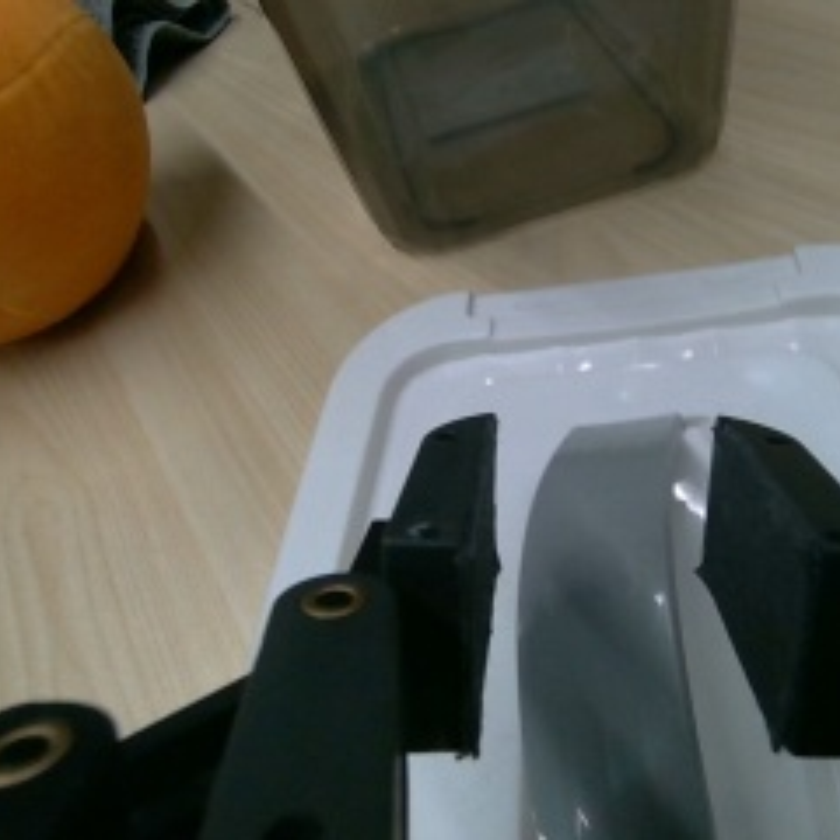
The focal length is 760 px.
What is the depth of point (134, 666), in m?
0.174
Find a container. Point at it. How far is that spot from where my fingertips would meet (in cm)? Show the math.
Where the fingertips would meet: pixel (588, 464), depth: about 11.2 cm
Container: pixel (505, 110), depth: about 22.8 cm
Ahead = object depth - fingertip depth = 22.8 - 11.2 = 11.6 cm
Right of the fingertips: about -1.6 cm
Down from the fingertips: about -10.0 cm
Total distance = sqrt(ahead^2 + right^2 + down^2) = sqrt(11.6^2 + (-1.6)^2 + (-10.0)^2) = 15.4 cm
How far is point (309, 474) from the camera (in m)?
0.189
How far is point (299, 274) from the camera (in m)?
0.267
